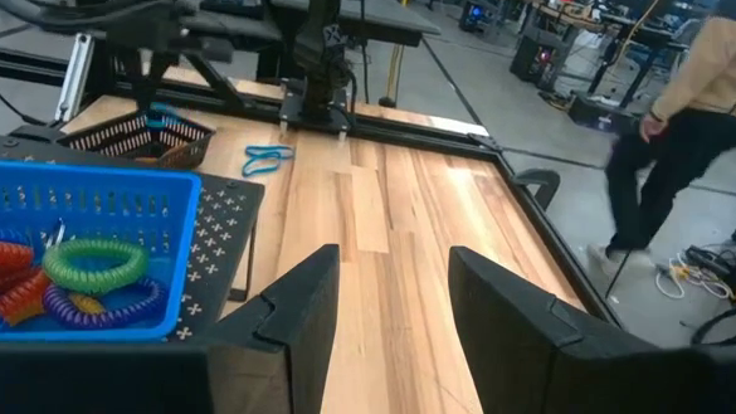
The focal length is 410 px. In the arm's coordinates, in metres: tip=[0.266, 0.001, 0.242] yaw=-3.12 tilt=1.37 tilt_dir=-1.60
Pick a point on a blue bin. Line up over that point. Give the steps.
Blue bin: at (78, 233)
Spot straight below the gripper: below the image
Gap right in the image ≈ -0.153 m
Gap up in the image ≈ 0.101 m
Image right, in the arm's axes = (cos(yaw), sin(yaw)) = (cos(-3.12), sin(-3.12)) = (-1.000, -0.022)
Image up, in the arm's axes = (-sin(yaw), cos(yaw)) = (0.022, -1.000)
Move = gap right × image right + gap up × image up = -0.153 × (-1.000, -0.022) + 0.101 × (0.022, -1.000) = (0.155, -0.098) m
Target = tip + move = (0.266, 0.001) + (0.155, -0.098) = (0.421, -0.097) m
Distance to move = √(0.155² + (-0.098)²) = 0.183 m
Lined up to begin with (within 0.02 m)? 0.183 ≥ 0.02, so no
